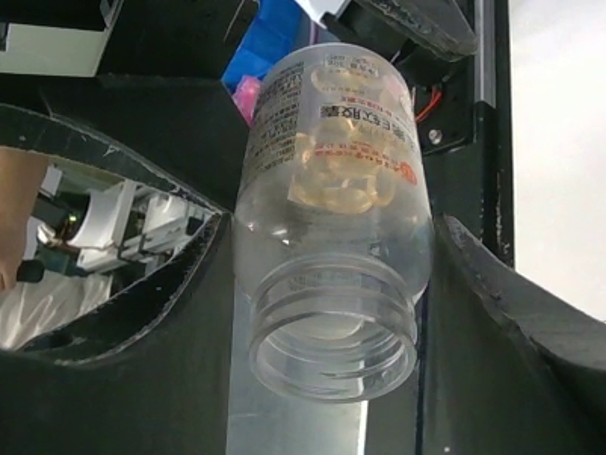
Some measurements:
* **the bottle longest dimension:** 9.4cm.
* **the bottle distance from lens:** 12.5cm.
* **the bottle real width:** 4.4cm.
